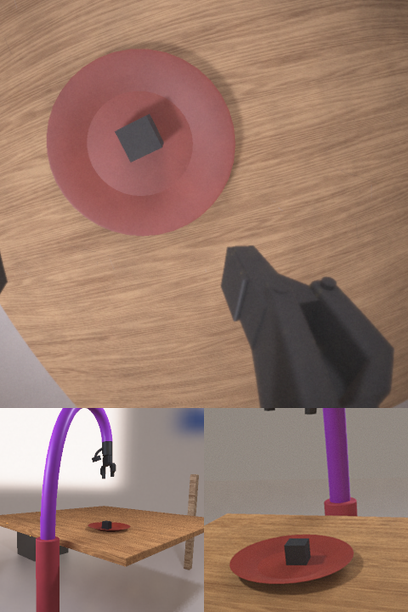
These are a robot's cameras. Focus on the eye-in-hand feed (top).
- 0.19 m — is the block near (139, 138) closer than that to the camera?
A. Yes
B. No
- B
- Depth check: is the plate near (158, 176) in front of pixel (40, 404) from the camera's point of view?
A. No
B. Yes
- B
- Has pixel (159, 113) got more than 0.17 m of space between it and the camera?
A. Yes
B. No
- A
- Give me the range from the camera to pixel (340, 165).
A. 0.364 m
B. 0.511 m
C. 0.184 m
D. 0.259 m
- A
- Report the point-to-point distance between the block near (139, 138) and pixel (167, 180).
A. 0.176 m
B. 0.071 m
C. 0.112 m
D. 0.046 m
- B
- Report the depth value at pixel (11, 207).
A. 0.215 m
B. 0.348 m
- B
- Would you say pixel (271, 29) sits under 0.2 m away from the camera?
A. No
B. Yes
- A
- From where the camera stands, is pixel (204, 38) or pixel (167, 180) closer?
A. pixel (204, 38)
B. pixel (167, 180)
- A
